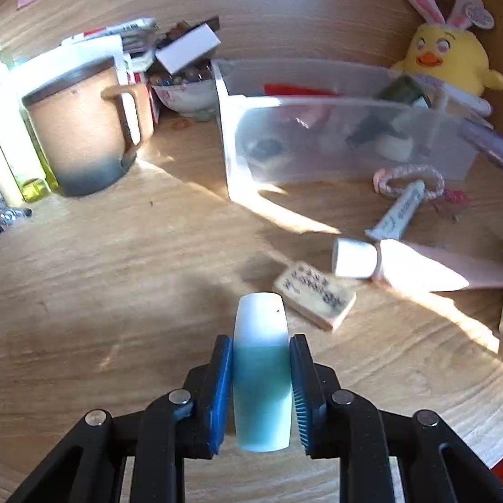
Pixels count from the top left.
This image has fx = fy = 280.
Were the wrist camera rolled upside down about its lens axis, would the pink tube @ 423,265 show up to the right or left of the small printed block @ 315,293?
Answer: left
If the pink tube @ 423,265 were shoved sideways into the small printed block @ 315,293, which side of the pink tube @ 423,265 would take the hit, right or left, as the camera sees it?
Answer: left
If this photo were turned upside down, which would then appear lower in it: the teal-and-white tube @ 261,343 or the pink tube @ 423,265?
Answer: the pink tube
